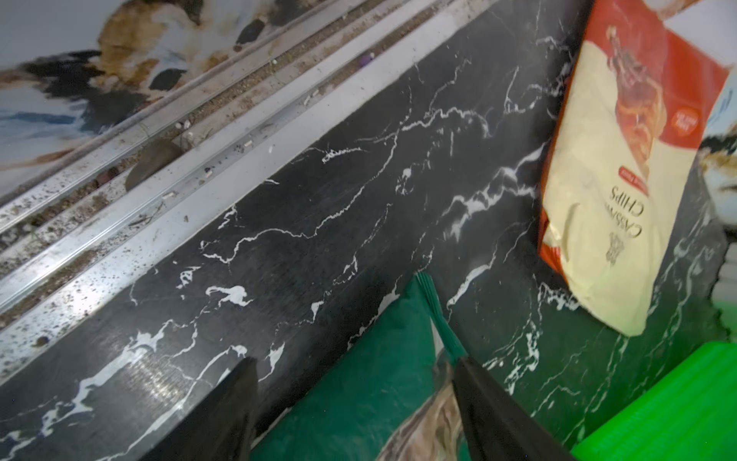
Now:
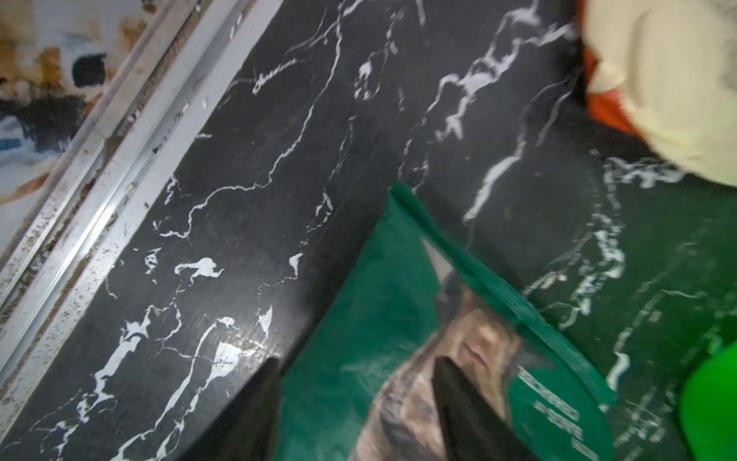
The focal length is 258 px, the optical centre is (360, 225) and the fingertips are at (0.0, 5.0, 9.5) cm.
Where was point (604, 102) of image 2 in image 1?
[548, 250]
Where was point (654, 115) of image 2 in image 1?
[572, 267]
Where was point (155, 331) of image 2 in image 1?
[165, 346]
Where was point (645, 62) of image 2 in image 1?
[572, 233]
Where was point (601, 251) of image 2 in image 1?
[528, 348]
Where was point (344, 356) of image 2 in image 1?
[360, 406]
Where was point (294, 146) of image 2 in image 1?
[342, 213]
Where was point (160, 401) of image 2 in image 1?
[143, 422]
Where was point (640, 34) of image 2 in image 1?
[572, 215]
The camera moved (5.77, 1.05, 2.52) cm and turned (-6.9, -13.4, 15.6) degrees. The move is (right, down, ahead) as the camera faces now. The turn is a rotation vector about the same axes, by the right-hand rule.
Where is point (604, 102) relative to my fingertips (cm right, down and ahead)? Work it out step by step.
In image 1: (548, 250)
Lens distortion: small
With the camera's turn undone = (548, 250) rotated by (6.9, 13.4, -15.6) degrees = (659, 147)
Shift in x = 659 - 604 = 55 px
Pixels from centre = 659 - 360 = 299 px
Depth = (focal length * move right - pixels from centre * move ahead) / shift = (258 * 5.77 - 299 * 2.52) / 55 = (1488.66 - 753.48) / 55 = 735.18 / 55 = 13.4 cm
Right of the camera ~ 12.7 cm
Down from the camera ~ -6.0 cm
Offset = (right, down, depth) - fingertips = (12.7, -6.0, 13.4) - (0.0, 5.0, 9.5) = (12.7, -11.0, 3.9) cm
Between the fingers? no
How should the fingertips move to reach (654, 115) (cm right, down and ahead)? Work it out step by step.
In image 1: (572, 267)
Lens distortion: small
With the camera's turn undone = (572, 267) rotated by (6.9, 13.4, -15.6) degrees = (700, 159)
Shift in x = 700 - 654 = 46 px
Pixels from centre = 700 - 360 = 340 px
Depth = (focal length * move right - pixels from centre * move ahead) / shift = (258 * 5.77 - 340 * 2.52) / 46 = (1488.66 - 856.8) / 46 = 631.86 / 46 = 13.7 cm
Right of the camera ~ 15.7 cm
Down from the camera ~ -5.5 cm
Offset = (right, down, depth) - fingertips = (15.7, -5.5, 13.7) - (0.0, 5.0, 9.5) = (15.7, -10.5, 4.2) cm
Between the fingers? no
